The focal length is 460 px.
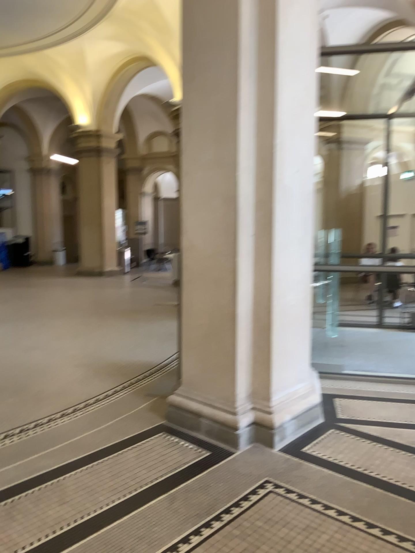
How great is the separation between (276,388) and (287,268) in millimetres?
887

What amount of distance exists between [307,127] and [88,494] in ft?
9.07

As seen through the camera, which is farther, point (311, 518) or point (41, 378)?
point (41, 378)

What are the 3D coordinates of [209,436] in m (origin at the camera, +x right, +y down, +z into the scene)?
(0.01, 1.15, 3.29)

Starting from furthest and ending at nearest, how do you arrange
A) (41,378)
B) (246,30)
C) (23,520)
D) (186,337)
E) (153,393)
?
1. (41,378)
2. (153,393)
3. (186,337)
4. (246,30)
5. (23,520)

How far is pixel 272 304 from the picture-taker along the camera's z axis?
3.34 m

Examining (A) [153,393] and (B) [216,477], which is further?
(A) [153,393]

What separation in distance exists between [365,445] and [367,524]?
2.99ft

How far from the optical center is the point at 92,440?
10.8 feet

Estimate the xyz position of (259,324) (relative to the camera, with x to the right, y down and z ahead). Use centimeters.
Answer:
(37, 36, 336)

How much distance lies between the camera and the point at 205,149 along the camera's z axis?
10.8ft

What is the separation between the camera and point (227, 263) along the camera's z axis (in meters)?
3.24

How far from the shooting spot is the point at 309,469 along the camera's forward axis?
288cm

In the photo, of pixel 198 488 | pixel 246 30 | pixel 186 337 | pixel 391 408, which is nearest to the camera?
pixel 198 488

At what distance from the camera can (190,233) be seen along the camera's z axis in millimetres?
3447

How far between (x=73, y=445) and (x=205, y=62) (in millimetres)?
2825

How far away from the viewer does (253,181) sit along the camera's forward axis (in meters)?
3.24

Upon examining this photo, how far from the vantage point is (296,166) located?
326 cm

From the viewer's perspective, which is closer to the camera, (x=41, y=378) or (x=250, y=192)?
(x=250, y=192)

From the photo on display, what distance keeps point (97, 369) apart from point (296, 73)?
3367mm

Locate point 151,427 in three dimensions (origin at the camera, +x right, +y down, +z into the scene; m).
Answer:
(-0.43, 1.16, 3.50)

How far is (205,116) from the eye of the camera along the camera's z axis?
327 cm

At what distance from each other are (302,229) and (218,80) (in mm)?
1197
